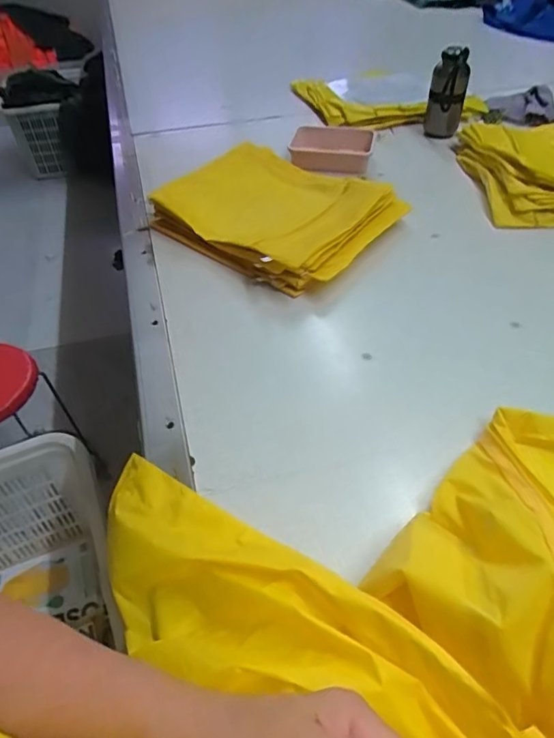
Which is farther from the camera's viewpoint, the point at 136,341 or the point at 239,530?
the point at 136,341

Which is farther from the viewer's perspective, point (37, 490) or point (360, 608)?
point (37, 490)

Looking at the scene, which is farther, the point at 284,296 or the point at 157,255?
the point at 157,255

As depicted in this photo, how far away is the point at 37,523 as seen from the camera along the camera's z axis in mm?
1214

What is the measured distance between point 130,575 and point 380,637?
0.238m

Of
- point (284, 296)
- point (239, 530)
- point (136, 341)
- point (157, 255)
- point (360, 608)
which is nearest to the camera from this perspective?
point (360, 608)

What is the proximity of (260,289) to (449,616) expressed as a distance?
1.755 ft

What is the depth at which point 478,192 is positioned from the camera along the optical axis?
94.2 cm

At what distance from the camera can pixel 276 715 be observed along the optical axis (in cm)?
21.6

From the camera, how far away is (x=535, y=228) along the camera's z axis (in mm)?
874

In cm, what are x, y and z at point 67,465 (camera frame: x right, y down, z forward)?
(-46.7, 21.5, 111.5)

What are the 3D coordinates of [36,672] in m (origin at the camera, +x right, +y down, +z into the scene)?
(-0.118, 0.148, 0.244)

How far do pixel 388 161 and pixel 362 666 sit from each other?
0.996 m

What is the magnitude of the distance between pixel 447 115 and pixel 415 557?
104.4 centimetres

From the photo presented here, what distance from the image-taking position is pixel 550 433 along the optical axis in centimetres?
56.5

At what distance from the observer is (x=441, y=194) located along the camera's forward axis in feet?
3.062

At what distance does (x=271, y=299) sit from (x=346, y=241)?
0.164 metres

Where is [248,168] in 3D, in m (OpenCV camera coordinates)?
(-0.054, -0.377, 0.939)

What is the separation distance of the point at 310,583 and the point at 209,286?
1.633 feet

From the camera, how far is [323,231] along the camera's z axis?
2.712ft

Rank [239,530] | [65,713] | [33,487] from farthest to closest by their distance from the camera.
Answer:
[33,487] > [239,530] > [65,713]

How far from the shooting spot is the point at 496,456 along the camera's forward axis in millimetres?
516

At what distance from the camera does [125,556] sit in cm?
47.7
